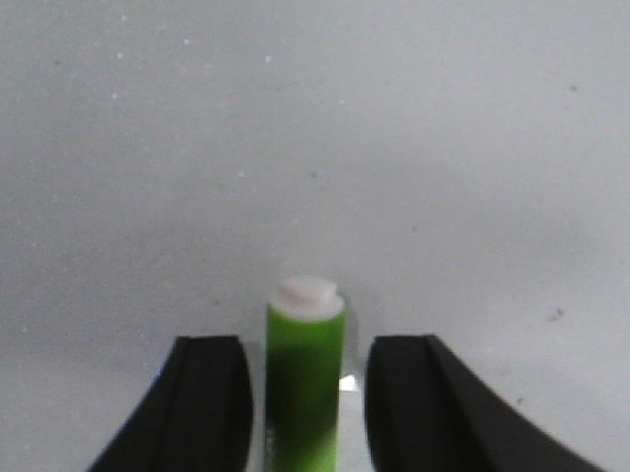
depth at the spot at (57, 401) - 13 cm.
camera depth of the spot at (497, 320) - 13 cm.
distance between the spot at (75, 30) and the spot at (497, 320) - 11 cm.
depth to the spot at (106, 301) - 12 cm.
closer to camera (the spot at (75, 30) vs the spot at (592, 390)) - The spot at (75, 30).
